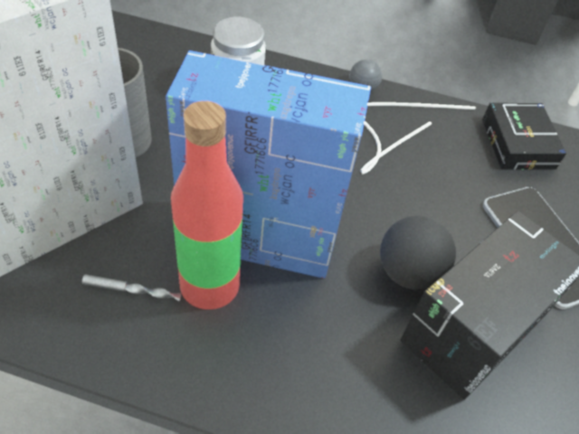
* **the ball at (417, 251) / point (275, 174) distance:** 0.161 m
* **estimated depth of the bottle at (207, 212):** 0.487 m
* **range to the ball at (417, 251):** 0.585 m
